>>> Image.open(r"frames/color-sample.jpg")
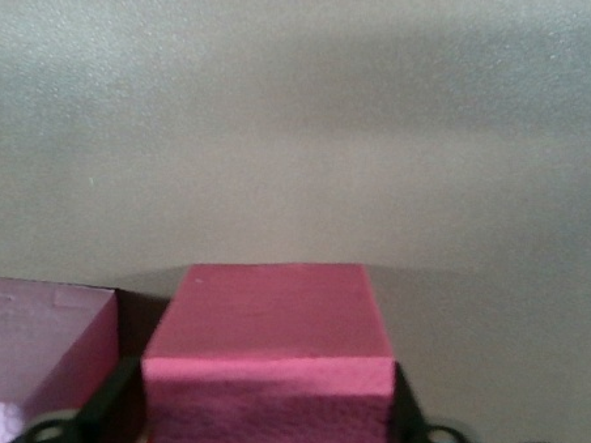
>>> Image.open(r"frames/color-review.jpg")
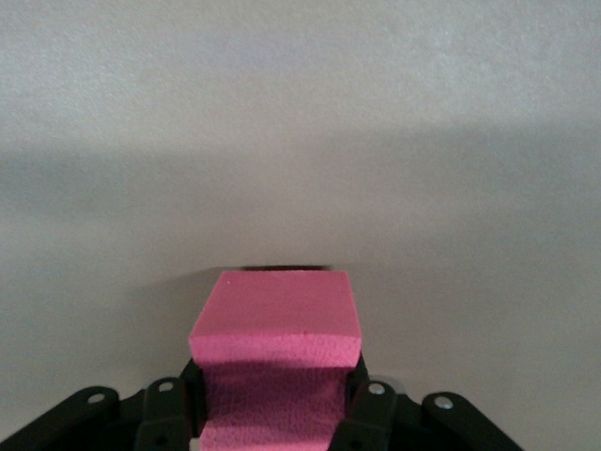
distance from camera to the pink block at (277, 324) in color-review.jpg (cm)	13.4
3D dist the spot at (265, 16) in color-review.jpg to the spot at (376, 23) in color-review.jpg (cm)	4.8
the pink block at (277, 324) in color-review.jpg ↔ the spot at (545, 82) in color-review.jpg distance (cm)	16.3
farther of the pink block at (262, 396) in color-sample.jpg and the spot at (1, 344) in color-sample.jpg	spot at (1, 344) in color-sample.jpg
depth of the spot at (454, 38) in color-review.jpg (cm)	16.0
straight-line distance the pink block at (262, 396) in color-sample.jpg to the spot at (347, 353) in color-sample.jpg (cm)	2.3
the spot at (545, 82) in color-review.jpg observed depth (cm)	16.7
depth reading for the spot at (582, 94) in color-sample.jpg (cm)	15.9
